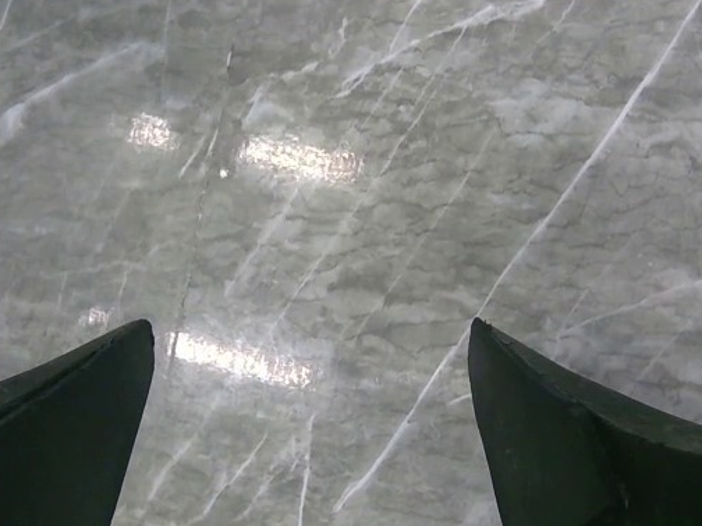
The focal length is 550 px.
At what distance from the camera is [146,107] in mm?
272

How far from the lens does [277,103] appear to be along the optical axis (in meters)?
0.26

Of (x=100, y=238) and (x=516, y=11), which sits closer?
(x=516, y=11)

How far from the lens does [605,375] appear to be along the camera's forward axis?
249 mm

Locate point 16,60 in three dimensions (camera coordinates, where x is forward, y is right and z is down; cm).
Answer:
(28.0, -17.7, -10.7)

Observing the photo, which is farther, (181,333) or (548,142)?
(181,333)

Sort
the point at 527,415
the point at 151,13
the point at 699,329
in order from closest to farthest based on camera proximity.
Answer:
the point at 527,415 < the point at 699,329 < the point at 151,13

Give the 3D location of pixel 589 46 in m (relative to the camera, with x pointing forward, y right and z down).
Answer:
(0.246, 0.106, -0.096)

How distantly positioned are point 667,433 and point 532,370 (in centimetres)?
3.1

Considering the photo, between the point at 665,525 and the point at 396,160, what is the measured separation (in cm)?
21.0

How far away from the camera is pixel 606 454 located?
2.99 inches

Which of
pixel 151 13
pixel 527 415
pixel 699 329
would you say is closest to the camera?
pixel 527 415

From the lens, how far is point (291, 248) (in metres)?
0.27

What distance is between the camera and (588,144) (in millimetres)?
247

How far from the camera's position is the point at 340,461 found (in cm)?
26.5

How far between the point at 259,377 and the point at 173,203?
9.7 centimetres

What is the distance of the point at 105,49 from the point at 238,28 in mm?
72

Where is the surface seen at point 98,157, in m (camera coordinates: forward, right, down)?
(0.276, -0.130, -0.054)

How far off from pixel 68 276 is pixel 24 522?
0.22 m

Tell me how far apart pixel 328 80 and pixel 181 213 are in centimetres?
9.7

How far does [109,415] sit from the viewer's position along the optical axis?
0.383 feet

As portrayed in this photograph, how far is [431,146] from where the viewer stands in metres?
0.26
